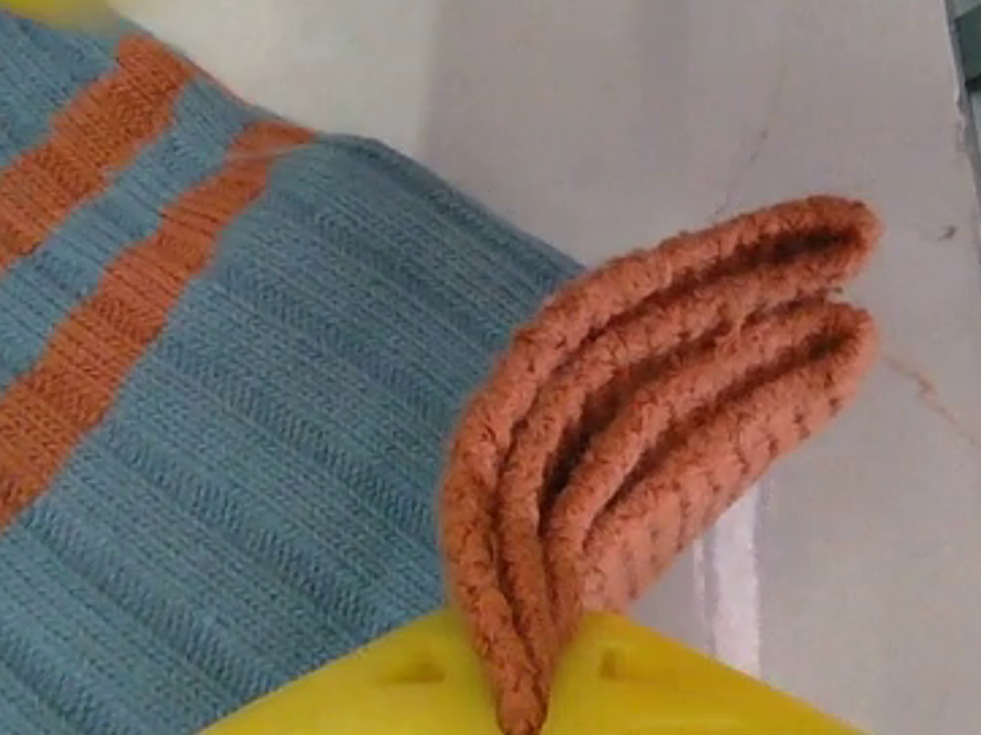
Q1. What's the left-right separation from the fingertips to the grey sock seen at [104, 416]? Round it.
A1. I'd say 5 cm left.

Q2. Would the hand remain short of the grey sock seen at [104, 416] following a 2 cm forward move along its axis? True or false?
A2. true

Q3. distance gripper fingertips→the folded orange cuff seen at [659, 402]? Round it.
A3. 3 cm.

